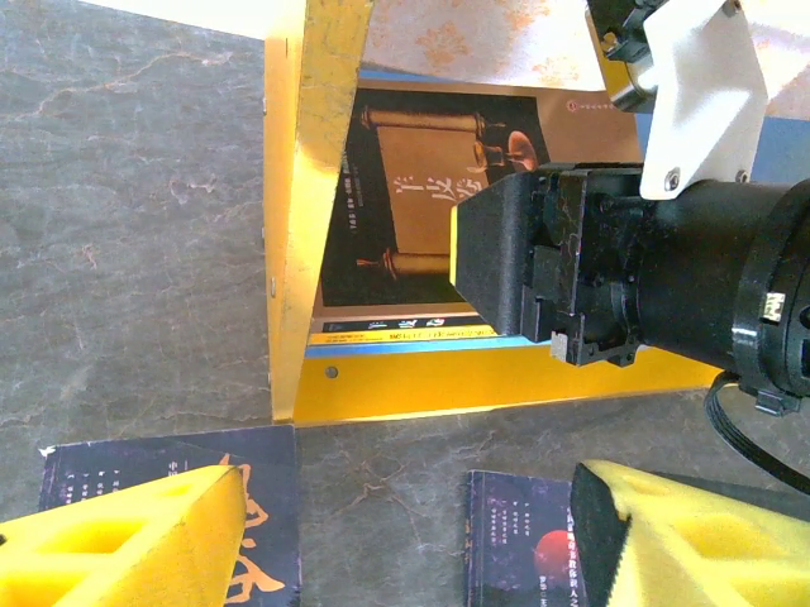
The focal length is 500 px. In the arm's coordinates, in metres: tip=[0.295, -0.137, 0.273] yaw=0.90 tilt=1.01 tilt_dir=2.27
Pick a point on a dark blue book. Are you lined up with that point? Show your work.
Dark blue book: at (82, 471)
Spot straight below the gripper: (293, 559)
Error right in the picture ≈ -0.129 m
Error up in the picture ≈ 0.046 m
Picture right, in the arm's axes = (cos(yaw), sin(yaw)) = (cos(0.90), sin(0.90)) = (0.622, 0.783)
Picture up, in the arm's axes = (-sin(yaw), cos(yaw)) = (-0.783, 0.622)
Move = error right × picture right + error up × picture up = -0.129 × (0.622, 0.783) + 0.046 × (-0.783, 0.622) = (-0.116, -0.072) m
New position = tip + move = (0.295, -0.137) + (-0.116, -0.072) = (0.179, -0.209) m
Length of the move = √((-0.116)² + (-0.072)²) = 0.137 m
Lined up (within 0.02 m)? 0.137 ≥ 0.02, so no
